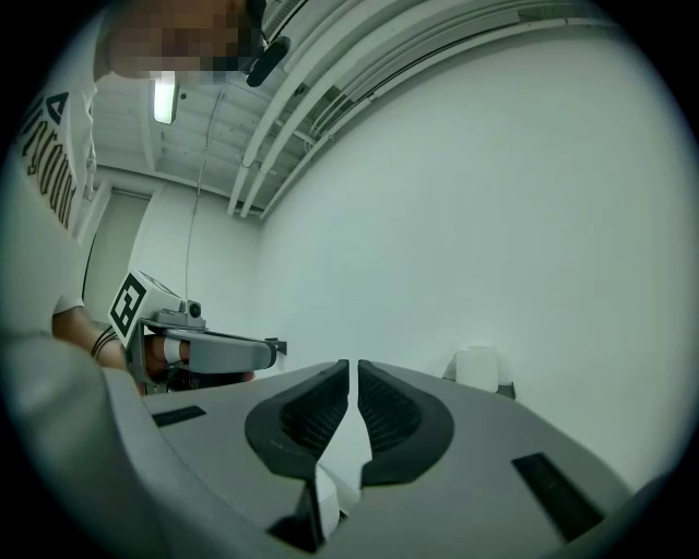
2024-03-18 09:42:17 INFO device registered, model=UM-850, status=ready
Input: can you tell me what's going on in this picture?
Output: it's a fisheye view from a gripper in a white-walled room with exposed pipes overhead, with a person in a white printed shirt on the left holding another gripper device that has a black and white marker on it.
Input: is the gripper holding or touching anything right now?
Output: yes, there's a piece of thin white material, like paper or tissue, between its black fingers.
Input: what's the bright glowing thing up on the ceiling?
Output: it's a ceiling light that's switched on.
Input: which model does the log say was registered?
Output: UM-850
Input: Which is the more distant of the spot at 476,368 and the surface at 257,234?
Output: the surface at 257,234
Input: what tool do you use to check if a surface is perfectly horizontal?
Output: a spirit level
